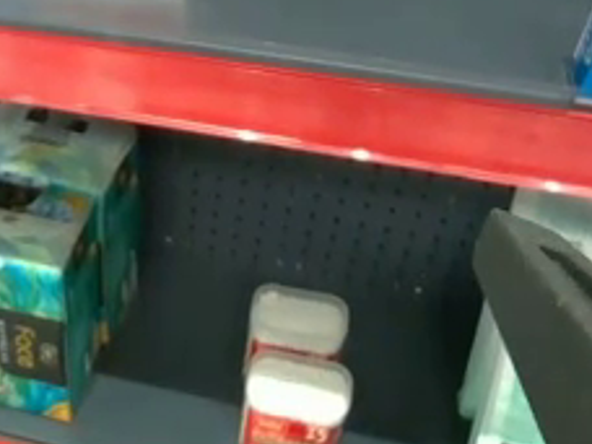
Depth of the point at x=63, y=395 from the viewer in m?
0.673 metres.

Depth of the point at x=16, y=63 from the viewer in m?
0.445 metres.

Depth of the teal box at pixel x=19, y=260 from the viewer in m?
0.588 metres.

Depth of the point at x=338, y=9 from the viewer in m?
0.500 metres.

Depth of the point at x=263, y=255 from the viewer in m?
0.880 metres.

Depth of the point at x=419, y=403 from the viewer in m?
0.801 metres.

